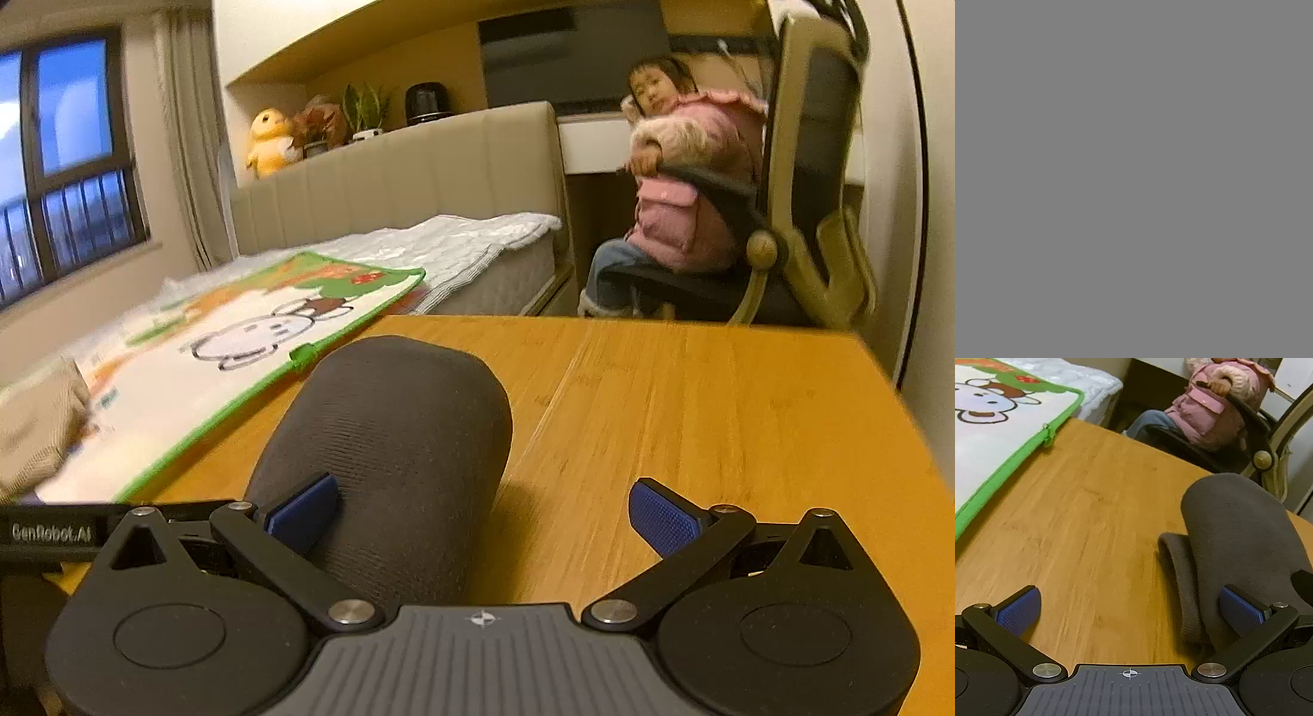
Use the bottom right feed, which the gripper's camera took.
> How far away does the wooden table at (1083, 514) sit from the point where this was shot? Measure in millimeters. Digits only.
263
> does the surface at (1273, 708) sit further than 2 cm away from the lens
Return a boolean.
True
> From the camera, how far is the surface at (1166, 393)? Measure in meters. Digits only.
1.398
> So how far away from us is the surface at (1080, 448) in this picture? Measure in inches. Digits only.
14.6
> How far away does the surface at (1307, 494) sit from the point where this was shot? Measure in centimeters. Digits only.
108.5
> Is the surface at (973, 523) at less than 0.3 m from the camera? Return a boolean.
True
